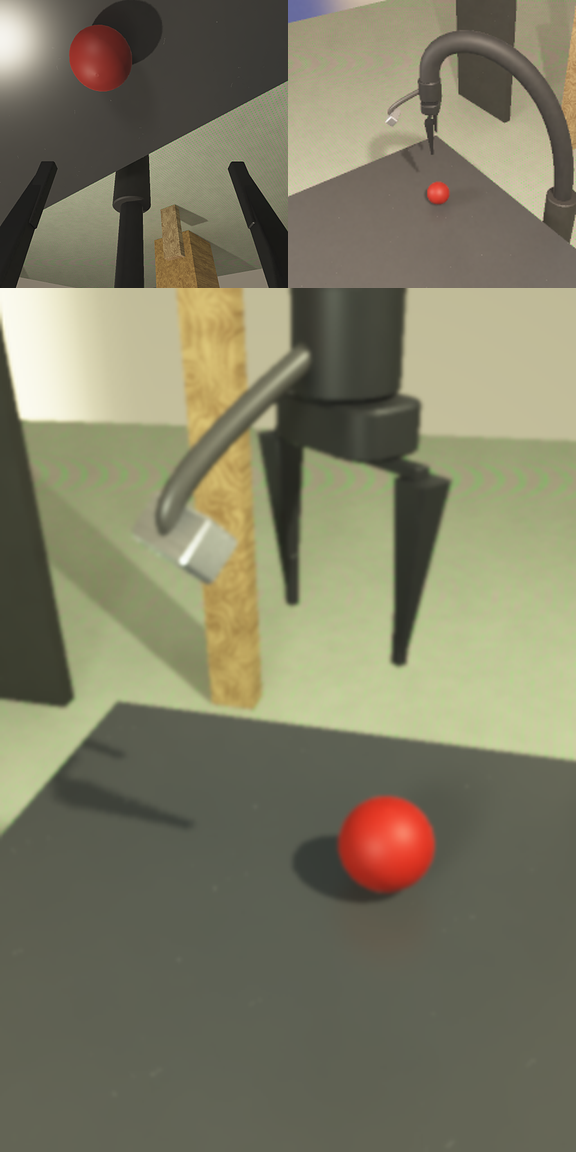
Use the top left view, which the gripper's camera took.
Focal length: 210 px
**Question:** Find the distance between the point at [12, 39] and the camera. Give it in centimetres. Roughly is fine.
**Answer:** 25

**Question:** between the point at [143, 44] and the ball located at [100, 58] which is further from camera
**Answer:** point at [143, 44]

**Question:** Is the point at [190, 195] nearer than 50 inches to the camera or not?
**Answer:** no

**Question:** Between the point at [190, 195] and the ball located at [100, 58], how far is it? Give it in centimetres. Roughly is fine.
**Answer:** 185

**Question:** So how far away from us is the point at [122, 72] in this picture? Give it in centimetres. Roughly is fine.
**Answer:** 22

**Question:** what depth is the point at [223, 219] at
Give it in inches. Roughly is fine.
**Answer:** 90

